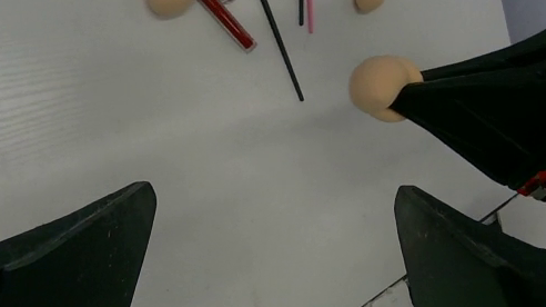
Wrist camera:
fingertips to the thin black brush located at 271,19 under 700 mm?
[A] No
[B] Yes
B
